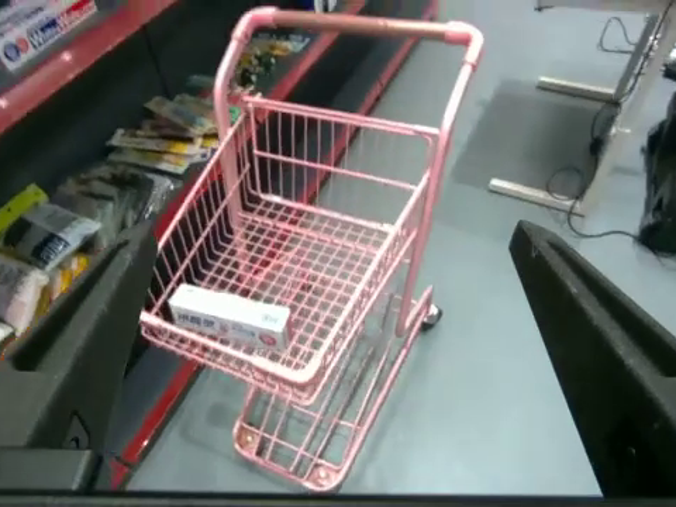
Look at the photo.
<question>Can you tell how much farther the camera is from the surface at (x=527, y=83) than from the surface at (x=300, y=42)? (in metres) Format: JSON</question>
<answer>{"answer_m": 0.6}</answer>
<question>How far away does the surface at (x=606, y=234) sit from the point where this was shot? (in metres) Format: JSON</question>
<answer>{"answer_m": 1.6}</answer>
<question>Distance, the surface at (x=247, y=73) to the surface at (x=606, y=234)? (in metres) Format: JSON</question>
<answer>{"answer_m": 1.2}</answer>
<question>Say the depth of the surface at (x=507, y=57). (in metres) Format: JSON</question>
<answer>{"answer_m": 2.1}</answer>
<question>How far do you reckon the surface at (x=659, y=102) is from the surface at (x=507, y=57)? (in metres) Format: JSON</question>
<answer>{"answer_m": 0.6}</answer>
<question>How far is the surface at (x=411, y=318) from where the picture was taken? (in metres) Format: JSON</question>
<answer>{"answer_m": 1.2}</answer>
